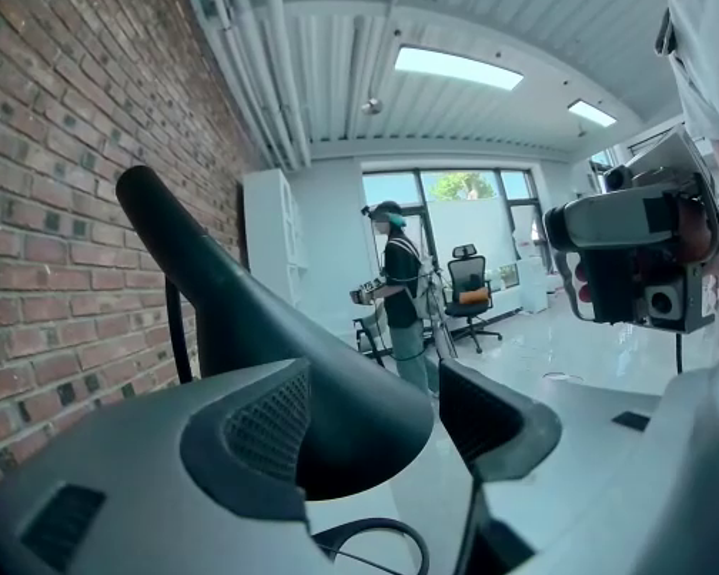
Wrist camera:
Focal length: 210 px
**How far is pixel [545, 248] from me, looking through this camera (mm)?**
about 3278 mm

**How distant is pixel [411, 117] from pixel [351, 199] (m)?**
about 1.304 m

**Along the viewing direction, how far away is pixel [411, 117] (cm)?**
about 213.1 cm

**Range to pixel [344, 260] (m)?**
about 2.632 m

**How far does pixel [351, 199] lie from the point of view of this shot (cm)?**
about 261.5 cm

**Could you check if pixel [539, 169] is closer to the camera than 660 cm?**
yes

